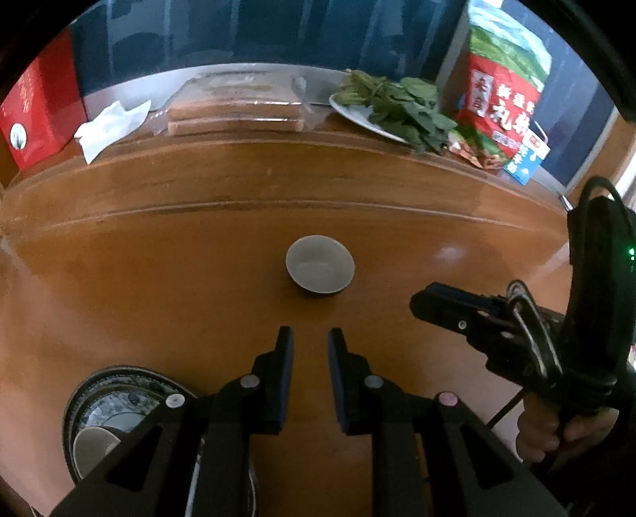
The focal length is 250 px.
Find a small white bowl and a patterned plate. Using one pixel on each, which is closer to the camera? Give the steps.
Small white bowl: pixel (320, 269), depth ≈ 21.3 cm
Patterned plate: pixel (119, 398), depth ≈ 12.6 cm
Comparison: 12.6 < 21.3
Closer to the camera: patterned plate
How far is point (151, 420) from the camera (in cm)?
5.3
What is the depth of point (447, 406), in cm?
6.0
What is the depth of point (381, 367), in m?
0.20
